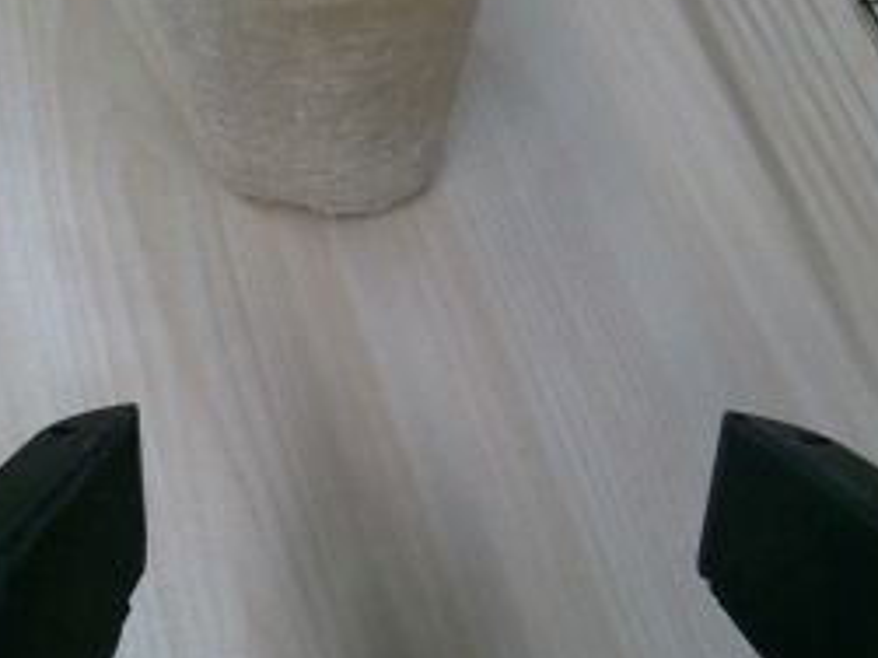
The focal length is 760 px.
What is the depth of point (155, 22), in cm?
18.2
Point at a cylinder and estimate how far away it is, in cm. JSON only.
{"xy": [316, 54], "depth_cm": 12.0}
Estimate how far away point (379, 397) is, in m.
0.160
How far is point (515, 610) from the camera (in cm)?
15.1
